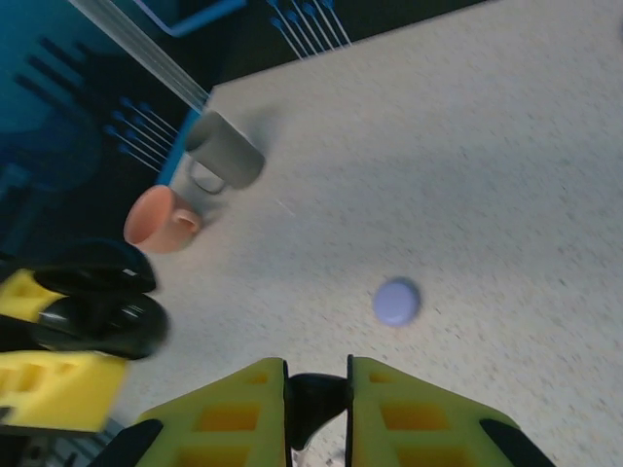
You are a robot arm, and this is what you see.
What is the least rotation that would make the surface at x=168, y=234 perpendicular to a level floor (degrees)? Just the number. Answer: 10
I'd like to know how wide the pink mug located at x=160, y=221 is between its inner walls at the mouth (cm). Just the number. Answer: 11.0
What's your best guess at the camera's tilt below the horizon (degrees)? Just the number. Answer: 47
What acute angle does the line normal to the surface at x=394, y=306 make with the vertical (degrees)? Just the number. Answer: 2
